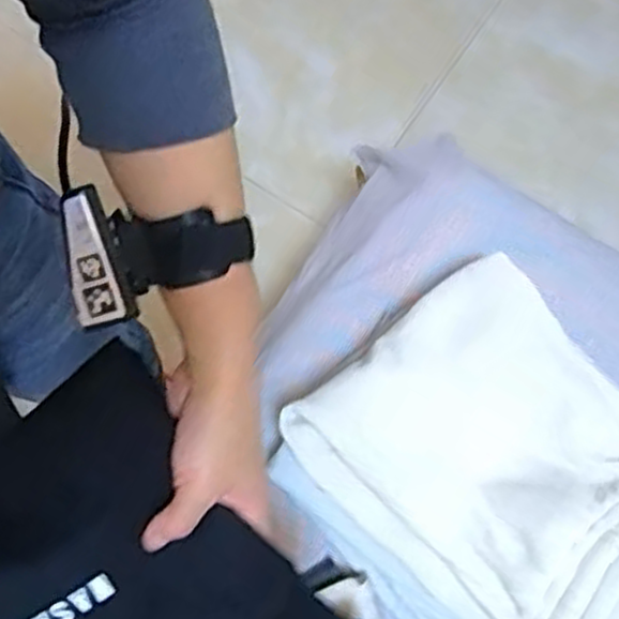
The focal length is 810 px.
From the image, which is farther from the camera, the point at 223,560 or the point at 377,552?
the point at 377,552

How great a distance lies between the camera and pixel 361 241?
37.76 inches

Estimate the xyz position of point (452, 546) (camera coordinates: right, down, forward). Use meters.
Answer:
(0.121, 0.203, 0.688)

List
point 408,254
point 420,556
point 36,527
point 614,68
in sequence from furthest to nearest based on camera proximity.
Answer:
point 614,68, point 408,254, point 420,556, point 36,527

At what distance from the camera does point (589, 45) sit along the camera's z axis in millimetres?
1600

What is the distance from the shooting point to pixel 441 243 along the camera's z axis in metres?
0.908

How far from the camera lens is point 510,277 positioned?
76.5 centimetres

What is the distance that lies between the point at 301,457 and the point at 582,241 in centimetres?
43.0

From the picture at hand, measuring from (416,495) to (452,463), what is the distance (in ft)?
0.140

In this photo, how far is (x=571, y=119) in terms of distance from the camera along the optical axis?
1485 mm

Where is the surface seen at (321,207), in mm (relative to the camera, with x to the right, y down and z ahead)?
(20, -181, 1485)

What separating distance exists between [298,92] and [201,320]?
3.972 ft

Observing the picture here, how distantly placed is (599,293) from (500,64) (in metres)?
0.761

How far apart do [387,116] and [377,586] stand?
3.327 feet

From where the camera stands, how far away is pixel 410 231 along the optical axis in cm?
93.1

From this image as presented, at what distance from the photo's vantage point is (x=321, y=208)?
1484 millimetres

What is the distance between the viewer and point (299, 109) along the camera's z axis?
154.0cm

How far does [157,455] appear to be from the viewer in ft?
1.479

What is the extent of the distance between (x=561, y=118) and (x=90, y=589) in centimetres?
129.7

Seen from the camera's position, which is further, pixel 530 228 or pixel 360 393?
pixel 530 228

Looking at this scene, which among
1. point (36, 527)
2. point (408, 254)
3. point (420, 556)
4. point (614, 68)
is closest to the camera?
point (36, 527)

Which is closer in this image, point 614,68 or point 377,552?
point 377,552

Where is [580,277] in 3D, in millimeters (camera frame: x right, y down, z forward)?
(295, -32, 912)
